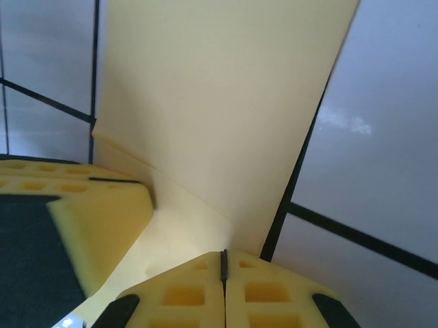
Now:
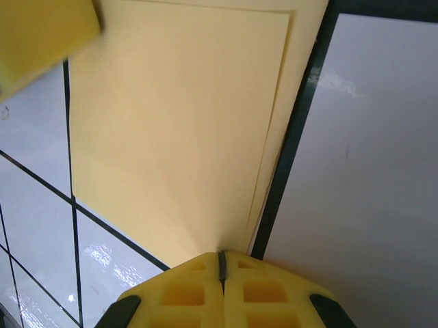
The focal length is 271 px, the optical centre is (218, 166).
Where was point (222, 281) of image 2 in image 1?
on the gripper
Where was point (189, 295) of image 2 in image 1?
on the gripper
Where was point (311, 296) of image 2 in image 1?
on the gripper
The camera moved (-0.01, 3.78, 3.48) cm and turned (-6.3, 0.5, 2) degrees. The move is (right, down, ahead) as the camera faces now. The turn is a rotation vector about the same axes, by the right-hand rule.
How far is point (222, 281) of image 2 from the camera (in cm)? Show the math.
In image 1: it moves with the camera, so can't triangulate
Depth: about 6.9 cm
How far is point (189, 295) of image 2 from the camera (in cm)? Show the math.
In image 1: it moves with the camera, so can't triangulate
Depth: about 7.2 cm
